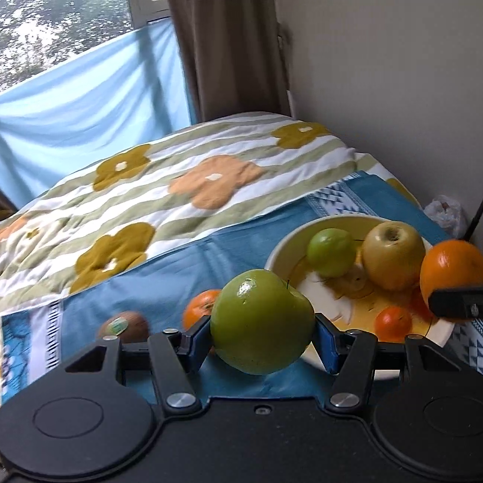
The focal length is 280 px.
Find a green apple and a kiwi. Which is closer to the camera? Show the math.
Green apple: pixel (262, 322), depth ~ 11.7 cm
Kiwi: pixel (130, 326), depth ~ 25.3 cm
Depths: 11.7 < 25.3
Answer: green apple
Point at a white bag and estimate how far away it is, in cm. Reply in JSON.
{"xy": [444, 210], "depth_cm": 76.5}
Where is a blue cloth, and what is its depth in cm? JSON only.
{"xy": [118, 96], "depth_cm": 114.2}
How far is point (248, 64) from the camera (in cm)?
120.1
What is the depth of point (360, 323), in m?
0.260
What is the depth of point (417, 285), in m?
0.259
